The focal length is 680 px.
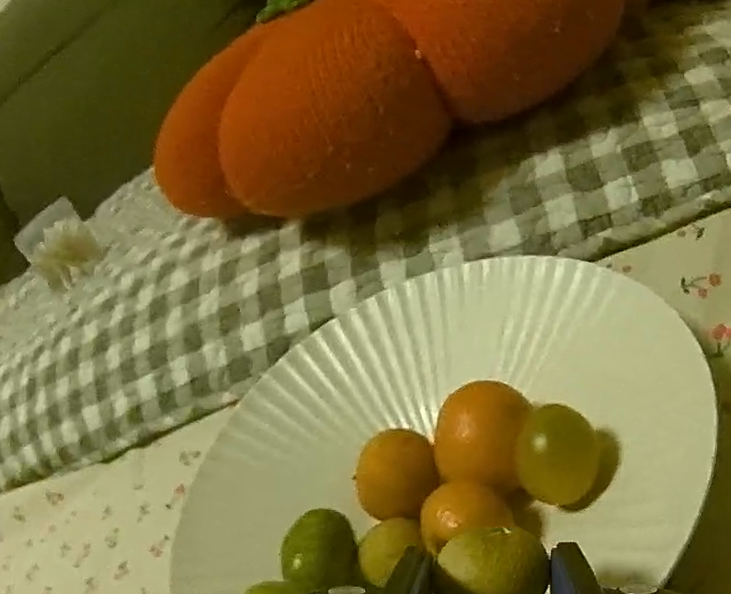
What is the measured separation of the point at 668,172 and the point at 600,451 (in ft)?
0.507

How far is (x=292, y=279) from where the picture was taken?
0.397m

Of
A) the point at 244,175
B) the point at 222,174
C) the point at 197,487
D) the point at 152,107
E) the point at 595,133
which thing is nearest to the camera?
the point at 197,487

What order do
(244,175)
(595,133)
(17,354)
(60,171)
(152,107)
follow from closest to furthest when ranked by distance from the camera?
(595,133) → (244,175) → (17,354) → (152,107) → (60,171)

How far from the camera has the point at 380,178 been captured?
356 mm

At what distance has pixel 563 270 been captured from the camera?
27.3 centimetres

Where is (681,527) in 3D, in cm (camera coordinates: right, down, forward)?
(8.3, 6.0, 16.0)

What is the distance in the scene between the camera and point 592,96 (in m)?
0.358

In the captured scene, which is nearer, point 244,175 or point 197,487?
point 197,487

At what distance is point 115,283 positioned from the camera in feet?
1.705

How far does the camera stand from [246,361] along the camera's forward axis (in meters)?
0.400

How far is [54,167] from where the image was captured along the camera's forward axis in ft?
3.371

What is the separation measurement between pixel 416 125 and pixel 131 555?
28.6 centimetres

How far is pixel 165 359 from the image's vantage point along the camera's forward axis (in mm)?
434

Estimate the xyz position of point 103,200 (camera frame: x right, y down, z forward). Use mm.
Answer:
(-410, -157, 1010)

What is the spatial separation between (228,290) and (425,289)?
0.156 metres

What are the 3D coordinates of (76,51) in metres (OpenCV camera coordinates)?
(-0.458, -0.386, 0.956)

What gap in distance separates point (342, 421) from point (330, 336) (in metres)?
0.043

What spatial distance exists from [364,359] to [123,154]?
0.788m

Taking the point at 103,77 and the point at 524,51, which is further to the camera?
the point at 103,77

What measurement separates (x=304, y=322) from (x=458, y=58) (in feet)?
0.537

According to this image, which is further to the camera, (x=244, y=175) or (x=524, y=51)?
(x=244, y=175)

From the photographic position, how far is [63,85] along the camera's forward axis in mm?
979
